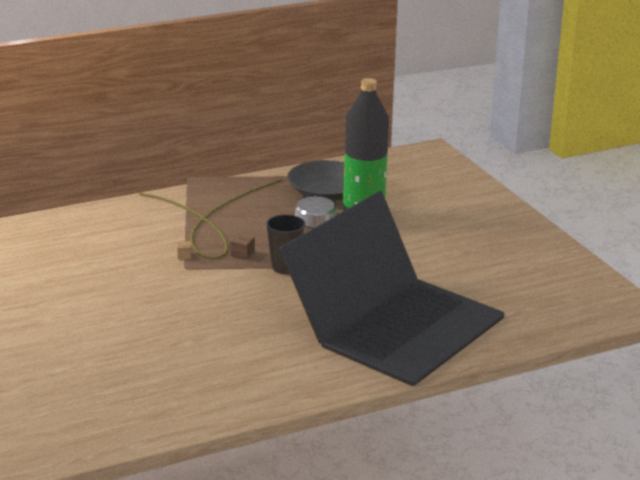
Input: Range to the bowl located at 319,179?
Output: Approx. 3.17 m.
Input: Is the point at 639,272 nearer the camera than the cup located at 282,235 is?
Output: No.
Input: i need the depth for the point at 438,326
Output: Approx. 2.63 m.
